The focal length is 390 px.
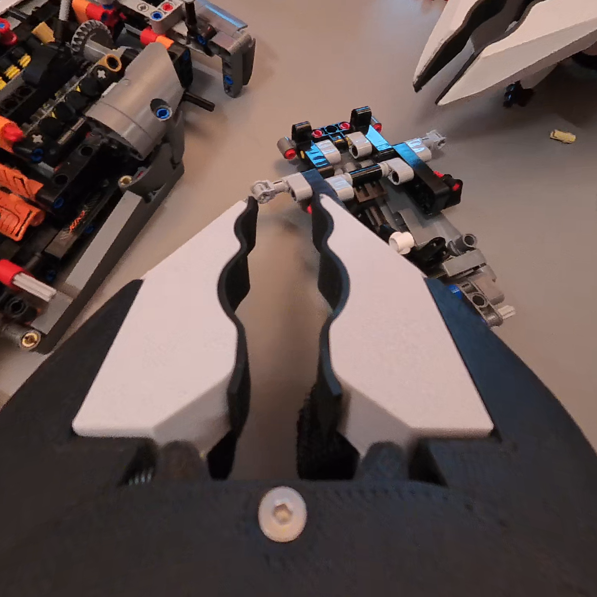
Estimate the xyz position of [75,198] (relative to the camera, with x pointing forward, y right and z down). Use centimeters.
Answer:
(15.9, -9.5, -4.3)

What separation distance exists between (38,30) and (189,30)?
66mm

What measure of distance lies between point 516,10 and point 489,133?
63 millimetres

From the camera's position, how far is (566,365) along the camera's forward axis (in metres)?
0.19

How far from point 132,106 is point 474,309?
16.0cm

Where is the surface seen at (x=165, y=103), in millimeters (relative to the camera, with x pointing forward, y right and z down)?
(148, -54, -80)

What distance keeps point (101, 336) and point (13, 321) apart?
9.7 cm

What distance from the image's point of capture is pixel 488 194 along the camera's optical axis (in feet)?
0.69

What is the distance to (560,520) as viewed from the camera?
58mm

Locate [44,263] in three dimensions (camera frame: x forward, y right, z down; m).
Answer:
(0.149, -0.100, -0.015)

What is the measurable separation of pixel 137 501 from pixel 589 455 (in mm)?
65

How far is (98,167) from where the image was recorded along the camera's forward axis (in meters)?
0.16

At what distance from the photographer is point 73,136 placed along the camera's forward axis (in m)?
0.15

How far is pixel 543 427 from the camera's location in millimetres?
68

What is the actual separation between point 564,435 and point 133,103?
16.1 cm

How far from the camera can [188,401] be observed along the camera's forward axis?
6.9 cm

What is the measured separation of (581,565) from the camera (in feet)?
0.18

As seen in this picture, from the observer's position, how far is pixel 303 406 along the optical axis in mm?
167
